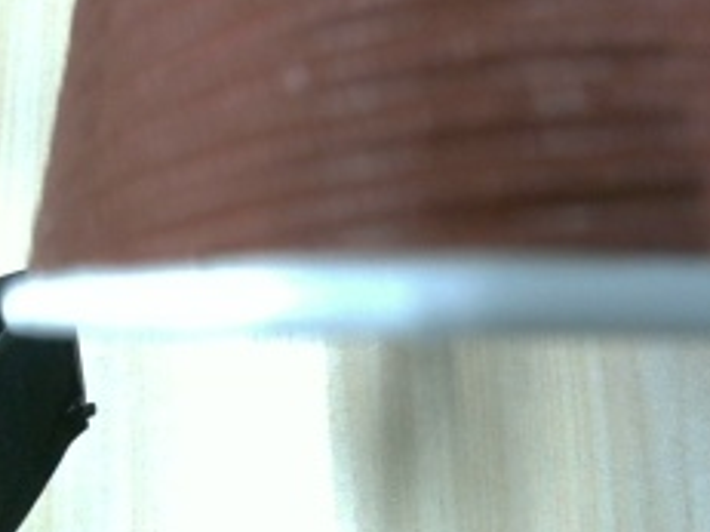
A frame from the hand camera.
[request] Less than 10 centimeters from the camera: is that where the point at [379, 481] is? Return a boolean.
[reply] false
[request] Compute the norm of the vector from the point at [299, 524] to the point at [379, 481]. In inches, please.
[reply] 0.8 inches
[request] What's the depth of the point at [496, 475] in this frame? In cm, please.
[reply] 15.2 centimeters
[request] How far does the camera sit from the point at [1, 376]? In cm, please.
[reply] 7.1 centimeters
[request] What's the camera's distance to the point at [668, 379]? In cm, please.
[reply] 14.9 centimeters
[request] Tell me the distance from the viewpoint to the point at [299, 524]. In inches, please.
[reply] 6.2 inches
